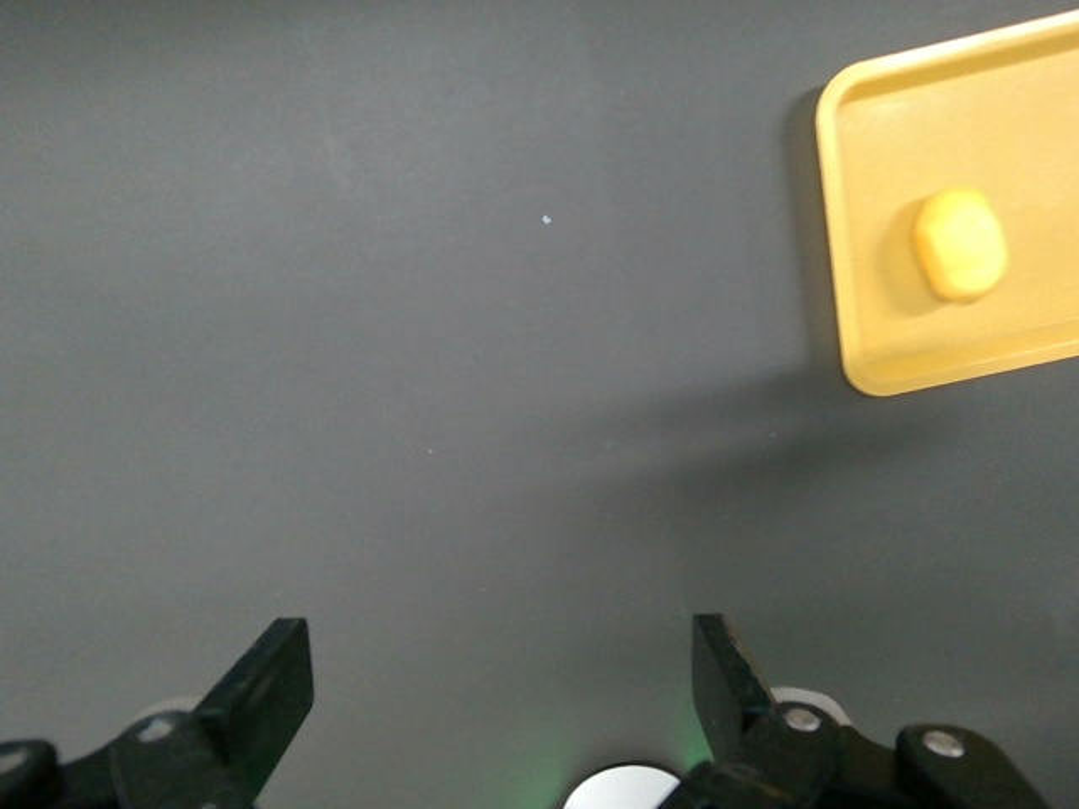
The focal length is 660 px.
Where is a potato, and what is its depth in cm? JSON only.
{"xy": [961, 248], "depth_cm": 49.4}
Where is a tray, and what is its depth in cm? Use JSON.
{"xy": [877, 322], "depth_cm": 56.5}
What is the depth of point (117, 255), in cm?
55.5
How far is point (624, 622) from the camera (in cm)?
64.1
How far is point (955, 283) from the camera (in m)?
0.51
